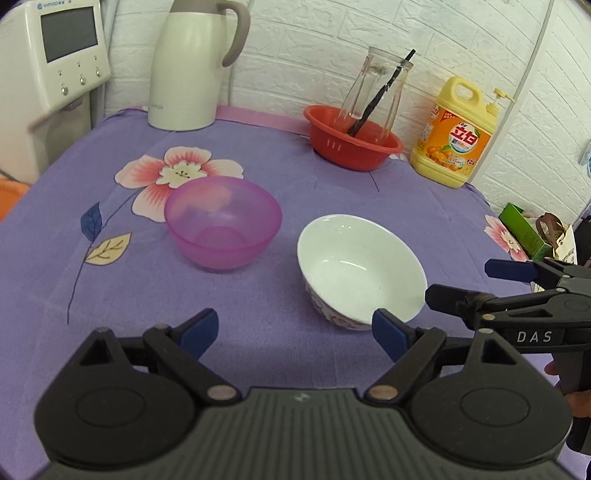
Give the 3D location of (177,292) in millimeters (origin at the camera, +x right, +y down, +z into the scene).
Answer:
(-102, 38, 200)

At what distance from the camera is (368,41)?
42.4cm

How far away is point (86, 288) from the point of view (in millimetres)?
171

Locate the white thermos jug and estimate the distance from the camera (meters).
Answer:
(191, 65), 0.330 meters

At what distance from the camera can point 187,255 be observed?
0.21 meters

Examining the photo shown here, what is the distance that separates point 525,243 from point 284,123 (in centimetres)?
77.5

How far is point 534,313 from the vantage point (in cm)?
10.3

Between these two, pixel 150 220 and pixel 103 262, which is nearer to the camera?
pixel 103 262

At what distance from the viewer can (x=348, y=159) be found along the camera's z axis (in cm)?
42.3

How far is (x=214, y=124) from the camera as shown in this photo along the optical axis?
1.462ft

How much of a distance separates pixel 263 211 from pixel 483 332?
0.671 ft

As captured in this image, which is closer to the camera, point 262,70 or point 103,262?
point 103,262

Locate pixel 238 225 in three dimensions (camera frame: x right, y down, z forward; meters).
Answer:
(-0.065, -0.019, 0.265)

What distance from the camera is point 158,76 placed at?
0.33m

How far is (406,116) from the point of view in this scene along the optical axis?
545 millimetres

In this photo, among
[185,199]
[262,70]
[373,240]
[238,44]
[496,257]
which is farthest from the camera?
[262,70]

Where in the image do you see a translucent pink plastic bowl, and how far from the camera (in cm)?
[221,221], 26.6 cm

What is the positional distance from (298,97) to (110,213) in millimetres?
428

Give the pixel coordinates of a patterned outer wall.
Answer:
(331, 314)

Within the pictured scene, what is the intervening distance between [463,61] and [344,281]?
0.58m
